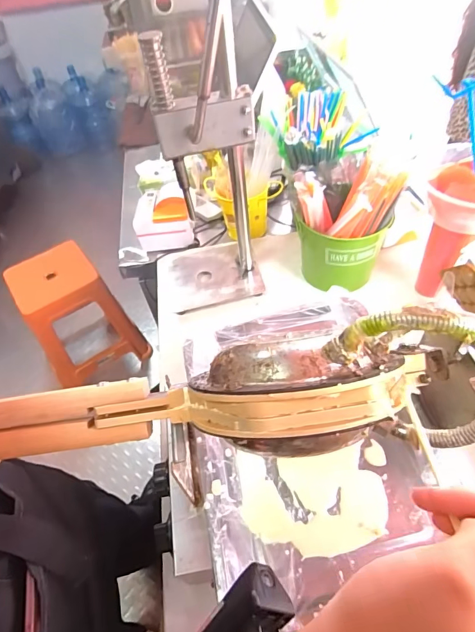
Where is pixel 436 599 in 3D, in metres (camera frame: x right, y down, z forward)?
(0.076, 0.109, 0.149)

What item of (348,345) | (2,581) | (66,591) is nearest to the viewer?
(348,345)

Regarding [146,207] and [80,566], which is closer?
[80,566]

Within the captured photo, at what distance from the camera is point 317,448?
11.60 inches

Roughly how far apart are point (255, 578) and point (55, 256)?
1378 millimetres

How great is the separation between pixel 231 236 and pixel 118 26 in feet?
4.057

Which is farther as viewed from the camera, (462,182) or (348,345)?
(462,182)

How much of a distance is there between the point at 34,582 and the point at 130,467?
107.9 cm

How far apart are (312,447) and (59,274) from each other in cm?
128.0

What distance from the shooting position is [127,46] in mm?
1428

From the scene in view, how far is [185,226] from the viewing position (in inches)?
32.39

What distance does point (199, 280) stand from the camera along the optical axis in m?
0.765

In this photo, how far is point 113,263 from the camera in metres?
2.155

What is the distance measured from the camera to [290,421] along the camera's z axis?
27.6 cm

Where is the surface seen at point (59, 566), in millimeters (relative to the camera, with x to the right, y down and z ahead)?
(-173, 244, 378)

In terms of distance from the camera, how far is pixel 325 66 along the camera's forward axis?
3.274 feet

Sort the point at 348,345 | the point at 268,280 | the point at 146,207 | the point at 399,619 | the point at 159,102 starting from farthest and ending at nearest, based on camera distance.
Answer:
the point at 146,207 → the point at 268,280 → the point at 159,102 → the point at 348,345 → the point at 399,619

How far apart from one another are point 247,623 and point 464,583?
129 mm

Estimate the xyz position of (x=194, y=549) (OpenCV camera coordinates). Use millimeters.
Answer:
(-44, 239, 398)

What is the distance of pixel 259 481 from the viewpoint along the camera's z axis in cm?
57.0

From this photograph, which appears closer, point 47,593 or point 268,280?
point 47,593

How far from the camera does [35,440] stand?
0.338 metres

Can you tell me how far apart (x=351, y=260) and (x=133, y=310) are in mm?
1357
